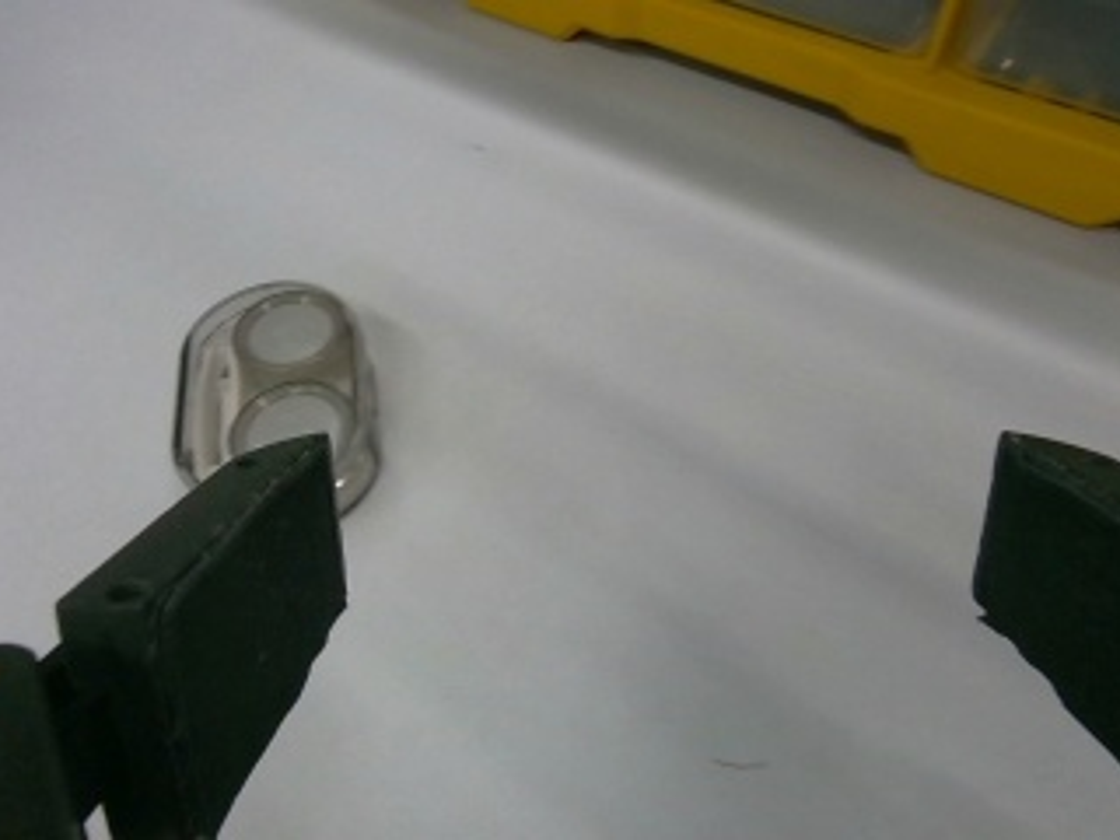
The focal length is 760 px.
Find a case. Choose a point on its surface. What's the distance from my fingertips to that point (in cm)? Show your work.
Where the fingertips would meet: pixel (653, 463), depth ≈ 11.2 cm
Case: pixel (271, 397), depth ≈ 16.7 cm
Ahead = object depth - fingertip depth = 16.7 - 11.2 = 5.5 cm
Right of the fingertips ≈ -8.0 cm
Down from the fingertips ≈ -1.1 cm
Distance = sqrt(ahead^2 + right^2 + down^2) = sqrt(5.5^2 + (-8.0)^2 + (-1.1)^2) = 9.8 cm
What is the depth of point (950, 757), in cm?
13.3
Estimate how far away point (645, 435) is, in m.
0.176
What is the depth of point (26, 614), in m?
0.154
